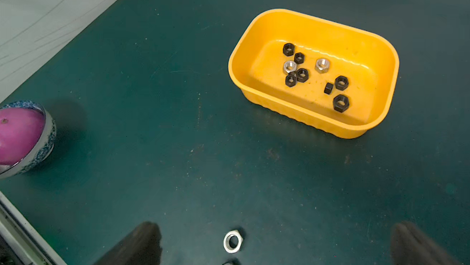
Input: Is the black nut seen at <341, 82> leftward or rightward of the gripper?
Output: right
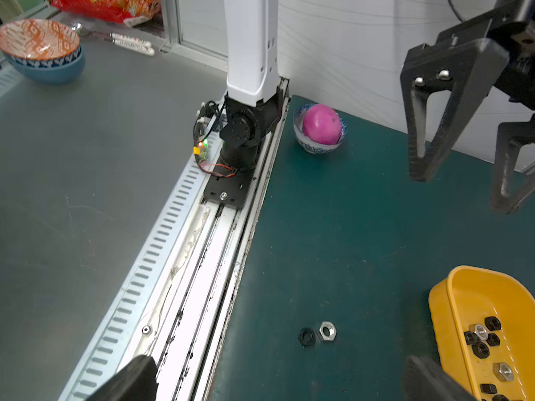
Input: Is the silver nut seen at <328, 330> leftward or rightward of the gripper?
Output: right
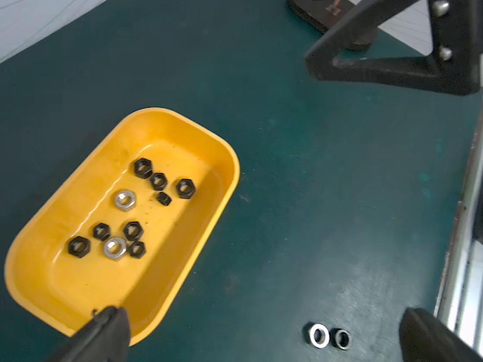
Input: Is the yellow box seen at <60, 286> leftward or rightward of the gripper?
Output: left
